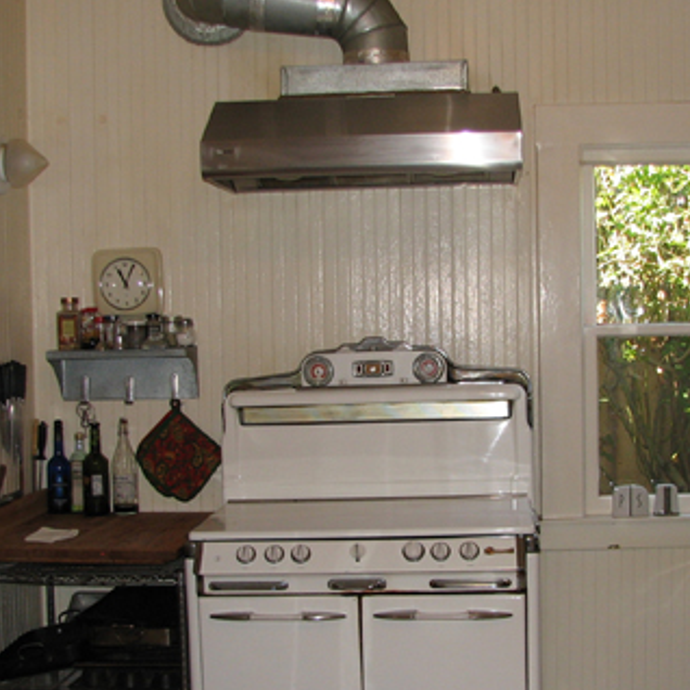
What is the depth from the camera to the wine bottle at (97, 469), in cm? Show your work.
Opposite edges: (94, 422), (97, 516)
Physical size parallel to the image plane ≈ 30.7 cm
Size in the image = √((97 − 94)² + (516 − 422)²) = 94 px
Focal length ≈ 1120 px
Distance = focal length × physical size / size in the image = 1120 × 30.7 / 94 = 365.8 cm
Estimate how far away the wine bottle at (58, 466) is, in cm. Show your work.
Opposite edges: (58, 419), (58, 513)
Physical size parallel to the image plane ≈ 30.7 cm
Size in the image = 513 − 419 = 94 px
Distance = focal length × physical size / size in the image = 1120 × 30.7 / 94 = 365.8 cm
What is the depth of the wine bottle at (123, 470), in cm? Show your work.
Opposite edges: (123, 416), (125, 512)
Physical size parallel to the image plane ≈ 31.8 cm
Size in the image = √((125 − 123)² + (512 − 416)²) = 96 px
Distance = focal length × physical size / size in the image = 1120 × 31.8 / 96 = 371.0 cm
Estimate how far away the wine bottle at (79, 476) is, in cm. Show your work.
Opposite edges: (80, 430), (74, 513)
Physical size parallel to the image plane ≈ 27.9 cm
Size in the image = √((80 − 74)² + (513 − 430)²) = 83 px
Distance = focal length × physical size / size in the image = 1120 × 27.9 / 83 = 376.5 cm
